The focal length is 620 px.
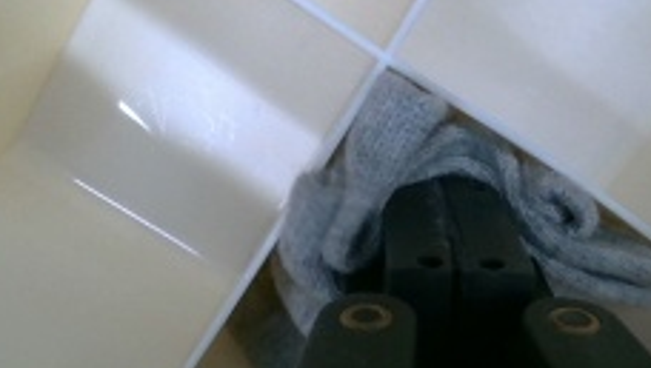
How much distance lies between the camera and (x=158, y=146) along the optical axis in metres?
0.136

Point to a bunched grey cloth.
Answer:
(406,135)

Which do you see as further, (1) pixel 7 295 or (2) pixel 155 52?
(2) pixel 155 52

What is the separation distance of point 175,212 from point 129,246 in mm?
12

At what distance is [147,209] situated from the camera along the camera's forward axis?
0.457ft

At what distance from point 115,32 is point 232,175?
0.037 metres

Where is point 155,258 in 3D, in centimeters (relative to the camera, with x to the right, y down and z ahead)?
(-3.6, 1.6, 13.6)

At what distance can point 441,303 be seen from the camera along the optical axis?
0.251 feet

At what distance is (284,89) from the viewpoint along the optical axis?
13.2 cm

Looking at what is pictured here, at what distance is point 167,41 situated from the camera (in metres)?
0.131

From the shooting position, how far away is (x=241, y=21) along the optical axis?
0.129m

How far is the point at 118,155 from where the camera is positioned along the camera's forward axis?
0.137 metres

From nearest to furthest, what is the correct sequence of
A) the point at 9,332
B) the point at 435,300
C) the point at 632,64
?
the point at 435,300
the point at 9,332
the point at 632,64

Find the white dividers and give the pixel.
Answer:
(386,58)

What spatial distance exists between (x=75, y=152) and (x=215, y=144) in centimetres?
3.0

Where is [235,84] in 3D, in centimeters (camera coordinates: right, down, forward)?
(-1.8, -2.1, 13.2)

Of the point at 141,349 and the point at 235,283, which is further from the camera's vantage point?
the point at 235,283

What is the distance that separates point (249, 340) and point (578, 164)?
0.080 metres

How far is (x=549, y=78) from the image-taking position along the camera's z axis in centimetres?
12.6
